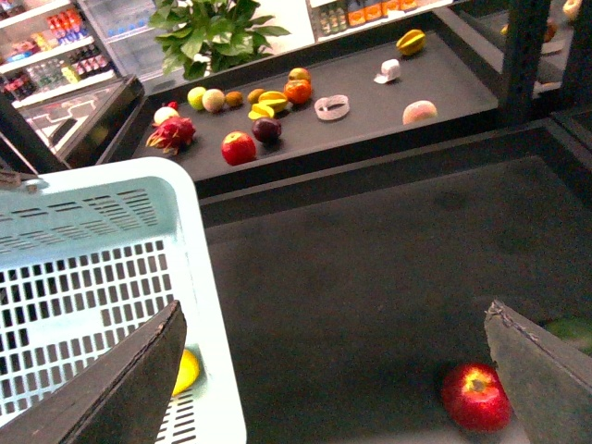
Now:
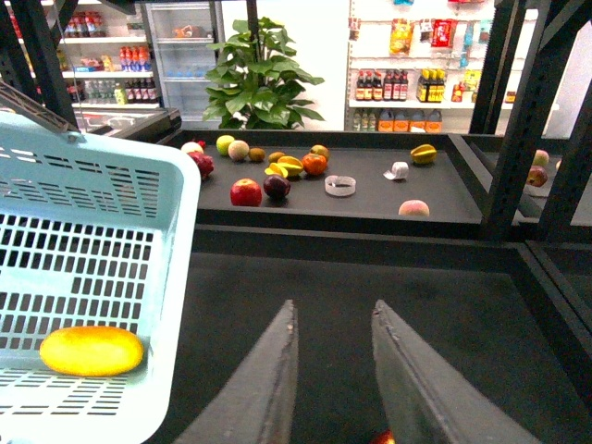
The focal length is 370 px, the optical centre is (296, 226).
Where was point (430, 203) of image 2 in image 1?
[434, 98]
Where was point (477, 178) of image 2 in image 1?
[481, 56]
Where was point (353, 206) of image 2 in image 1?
[353, 128]
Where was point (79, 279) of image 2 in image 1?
[106, 311]
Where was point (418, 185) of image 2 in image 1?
[415, 81]
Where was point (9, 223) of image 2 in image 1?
[12, 278]
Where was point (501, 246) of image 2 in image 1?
[526, 128]
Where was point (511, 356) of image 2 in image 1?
[564, 245]
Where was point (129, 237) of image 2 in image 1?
[138, 252]
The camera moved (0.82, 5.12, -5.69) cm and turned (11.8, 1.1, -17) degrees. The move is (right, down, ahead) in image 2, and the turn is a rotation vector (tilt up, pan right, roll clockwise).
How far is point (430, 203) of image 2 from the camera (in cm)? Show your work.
In image 1: (434, 98)
Lens distortion: small
Without the rotation = (434, 98) rotated by (-11.8, -1.1, 17) degrees = (440, 220)
Shift in y = 220 - 203 = 17 px
Pixels from centre = 220 - 226 = -6 px
Depth = (focal length * move down - pixels from centre * move ahead) / shift = (370 * 5.12 - (-6) * (-5.69)) / 17 = (1894.4 - 34.14) / 17 = 1860.26 / 17 = 109.4 cm
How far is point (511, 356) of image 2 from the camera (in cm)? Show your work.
In image 1: (564, 245)
Lens distortion: small
Without the rotation = (564, 245) rotated by (-11.8, -1.1, 17) degrees = (538, 403)
Shift in y = 403 - 356 = 47 px
Pixels from centre = 403 - 226 = 177 px
Depth = (focal length * move down - pixels from centre * move ahead) / shift = (370 * 5.12 - 177 * (-5.69)) / 47 = (1894.4 - (-1007.13)) / 47 = 2901.53 / 47 = 61.7 cm
